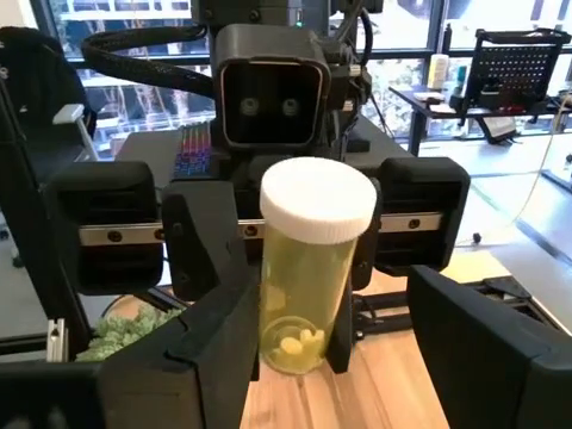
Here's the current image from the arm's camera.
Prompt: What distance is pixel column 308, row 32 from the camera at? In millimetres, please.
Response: Somewhere near 156 mm.

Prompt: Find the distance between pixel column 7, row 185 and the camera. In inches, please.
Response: Roughly 16.9 in from the viewpoint.

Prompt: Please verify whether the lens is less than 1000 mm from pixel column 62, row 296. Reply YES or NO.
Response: YES

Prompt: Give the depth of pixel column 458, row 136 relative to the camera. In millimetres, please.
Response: 3782 mm or so.

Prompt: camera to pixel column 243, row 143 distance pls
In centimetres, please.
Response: Looks like 16.8 cm.

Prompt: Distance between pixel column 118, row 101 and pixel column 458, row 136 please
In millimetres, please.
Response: Roughly 3155 mm.

